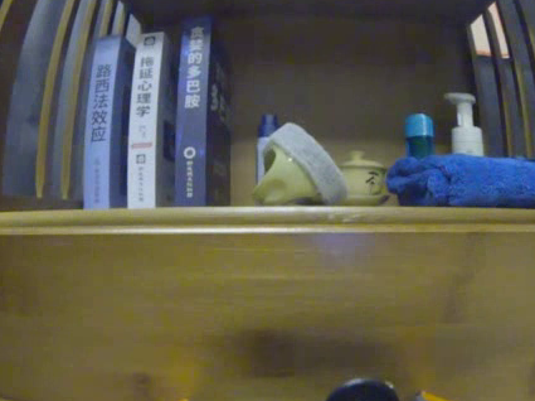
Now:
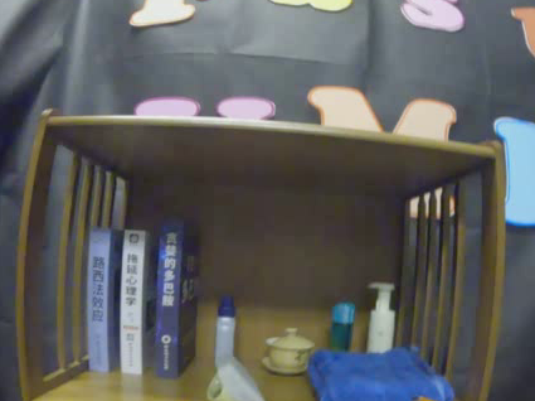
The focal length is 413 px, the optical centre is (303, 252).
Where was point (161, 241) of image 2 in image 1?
[184, 37]
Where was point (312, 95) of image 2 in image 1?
out of view
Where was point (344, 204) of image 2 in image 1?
[397, 32]
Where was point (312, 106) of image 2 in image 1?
out of view
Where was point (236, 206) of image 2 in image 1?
[271, 36]
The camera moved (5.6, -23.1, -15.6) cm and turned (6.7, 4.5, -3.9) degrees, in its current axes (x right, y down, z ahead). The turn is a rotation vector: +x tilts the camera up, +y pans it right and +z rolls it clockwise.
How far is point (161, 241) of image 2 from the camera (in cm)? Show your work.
Same point in image 1: (184, 37)
Lens distortion: too large to triangulate
Depth ~ 58.9 cm
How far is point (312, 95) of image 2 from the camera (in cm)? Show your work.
Same point in image 1: out of view, so can't triangulate
Depth ~ 89.9 cm
